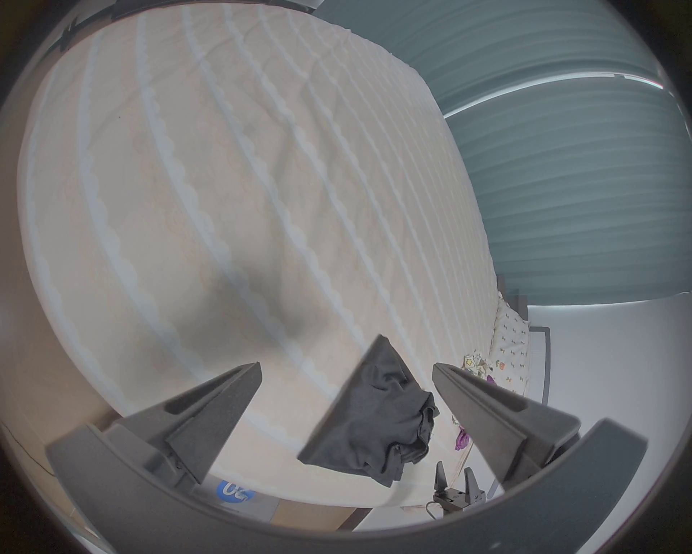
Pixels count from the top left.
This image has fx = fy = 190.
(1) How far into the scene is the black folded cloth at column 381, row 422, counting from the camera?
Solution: 23.7 centimetres
